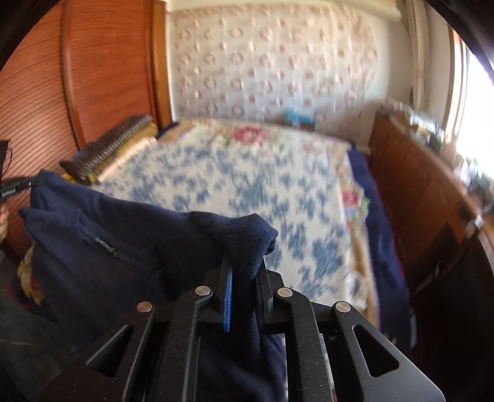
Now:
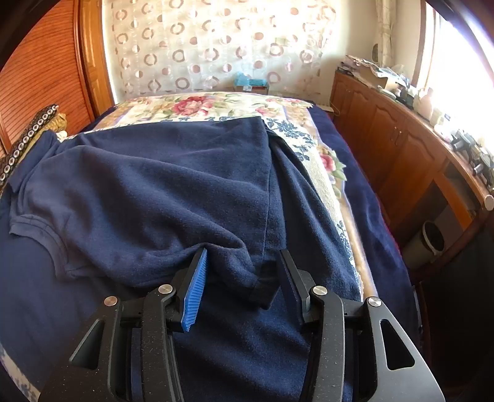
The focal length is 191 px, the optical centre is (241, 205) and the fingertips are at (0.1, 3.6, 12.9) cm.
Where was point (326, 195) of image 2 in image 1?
[339, 222]
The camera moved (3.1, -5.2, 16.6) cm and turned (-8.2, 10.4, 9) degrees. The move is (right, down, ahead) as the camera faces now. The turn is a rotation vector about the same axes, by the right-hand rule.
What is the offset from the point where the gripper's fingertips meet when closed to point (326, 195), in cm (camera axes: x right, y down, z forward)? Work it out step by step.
In image 1: (339, 222)
Lens distortion: too large to triangulate
Depth by eye ≈ 17.0 cm
Right of the camera ≈ 8.1 cm
Down from the camera ≈ -0.9 cm
From the fingertips = (right, down, depth) - fingertips = (8.1, -0.9, 17.0) - (0.1, 3.6, 12.9) = (8.0, -4.5, 4.1) cm
Between the fingers? no
